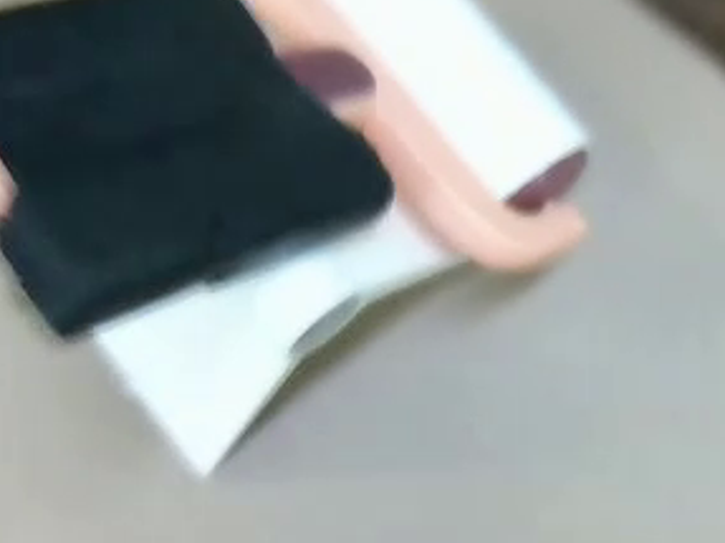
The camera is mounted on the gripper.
1. Which has the larger distance to the camera, the black block seen at 155,140 or the white card seen at 241,342? Reply in plain English.
Given the black block seen at 155,140 and the white card seen at 241,342, the farther one from the lens is the white card.
2. How much is the distance from the black block seen at 155,140 to the white card seen at 241,342? Reply in plain English.
In the real scene, the black block seen at 155,140 and the white card seen at 241,342 are separated by 8.0 centimeters, point to point.
3. I'd like the distance from the camera to the pink-handled lint roller seen at 428,77. Reply in plain English.
The depth at the pink-handled lint roller seen at 428,77 is 25.7 centimeters.
4. Judging by depth only, is the spot at 607,114 nearer to the viewer than the spot at 180,281?
no
5. At what distance from the camera does the spot at 627,140 appear? Reply in plain English.
Relative to the camera, the spot at 627,140 sits at a depth of 30.5 centimeters.
6. closer to camera: the spot at 190,125 or the spot at 170,458? Reply in plain English.
The spot at 190,125 and the spot at 170,458 differ in depth, and the closer of them is the spot at 190,125.
7. Say the depth of the spot at 54,392. Reply in plain English.
The camera sees the spot at 54,392 at a depth of 30.3 centimeters.
